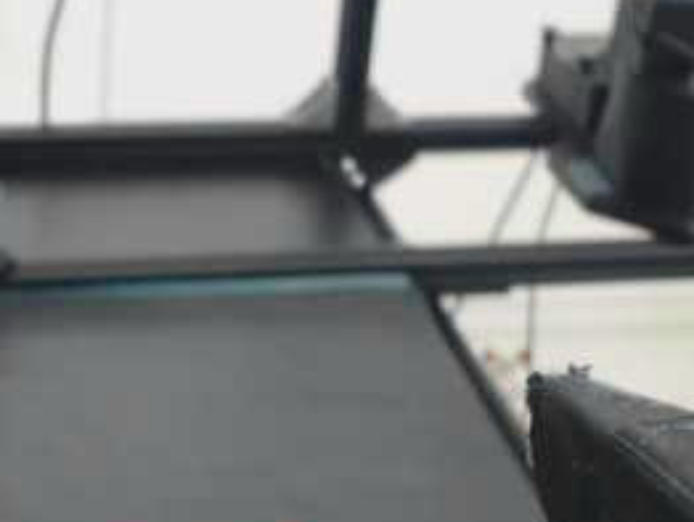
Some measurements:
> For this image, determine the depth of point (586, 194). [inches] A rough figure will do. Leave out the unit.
40
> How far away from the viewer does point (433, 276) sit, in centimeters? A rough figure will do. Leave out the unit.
93
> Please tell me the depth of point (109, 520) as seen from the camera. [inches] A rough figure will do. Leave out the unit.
27
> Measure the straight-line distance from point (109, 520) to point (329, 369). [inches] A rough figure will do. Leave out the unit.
7
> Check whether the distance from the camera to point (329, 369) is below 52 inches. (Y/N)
Y.
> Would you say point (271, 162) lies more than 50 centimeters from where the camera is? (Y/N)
Y.
